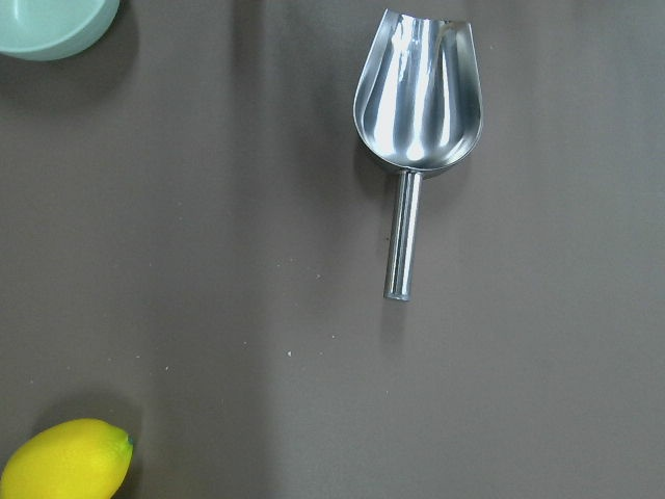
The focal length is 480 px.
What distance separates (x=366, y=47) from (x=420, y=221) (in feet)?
0.50

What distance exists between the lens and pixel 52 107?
1.288ft

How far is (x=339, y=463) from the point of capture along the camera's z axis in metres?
0.38

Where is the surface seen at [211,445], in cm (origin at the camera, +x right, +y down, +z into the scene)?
(-9.6, 15.5, 37.7)

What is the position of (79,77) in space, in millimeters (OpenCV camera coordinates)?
(-209, -140, 395)

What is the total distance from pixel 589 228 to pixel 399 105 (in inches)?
7.32

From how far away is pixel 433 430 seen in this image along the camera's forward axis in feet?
1.25

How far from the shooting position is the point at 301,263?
0.39 m

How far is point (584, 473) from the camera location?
1.250ft

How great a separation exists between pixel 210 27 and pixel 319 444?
13.83 inches

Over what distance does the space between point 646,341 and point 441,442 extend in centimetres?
18.7

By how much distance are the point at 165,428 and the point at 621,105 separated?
457 millimetres

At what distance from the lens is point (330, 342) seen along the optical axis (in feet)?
1.26

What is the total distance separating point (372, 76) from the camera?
0.37 metres

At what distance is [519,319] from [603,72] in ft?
0.72

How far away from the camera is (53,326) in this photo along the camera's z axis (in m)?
0.38

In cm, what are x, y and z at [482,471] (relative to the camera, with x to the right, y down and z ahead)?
(11.8, 17.7, 38.0)

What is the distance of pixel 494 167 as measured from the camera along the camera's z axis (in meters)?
0.40
